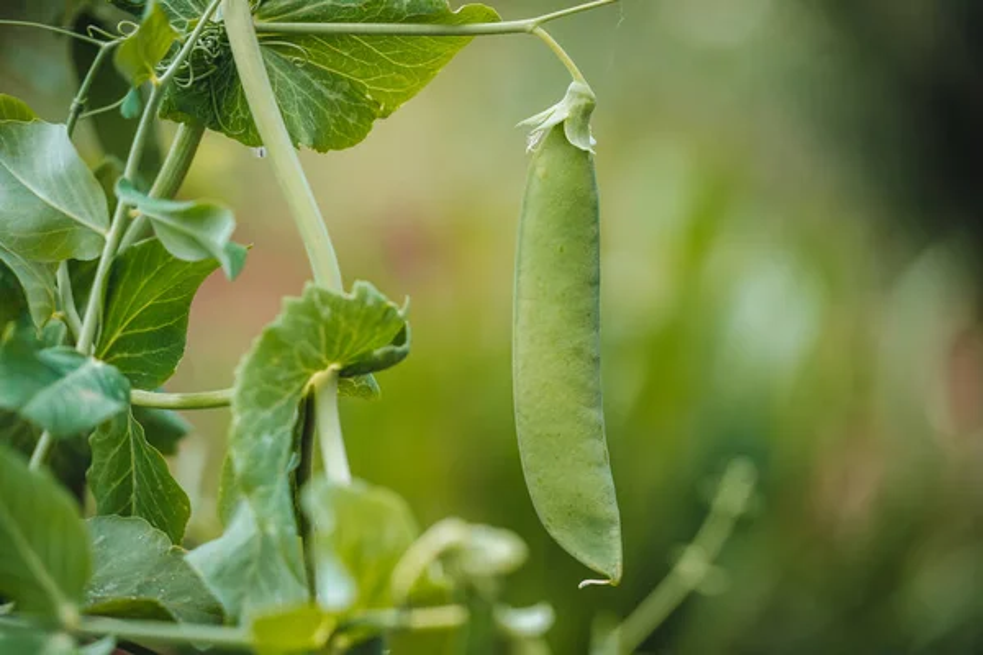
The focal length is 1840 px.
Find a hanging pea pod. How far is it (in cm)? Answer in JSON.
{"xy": [562, 338], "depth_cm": 29.8}
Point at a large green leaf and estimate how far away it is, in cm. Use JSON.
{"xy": [274, 423], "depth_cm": 26.5}
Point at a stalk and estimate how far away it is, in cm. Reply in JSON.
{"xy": [169, 174], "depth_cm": 32.5}
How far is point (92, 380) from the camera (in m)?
0.268
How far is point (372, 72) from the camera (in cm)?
33.2
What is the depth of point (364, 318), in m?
0.269
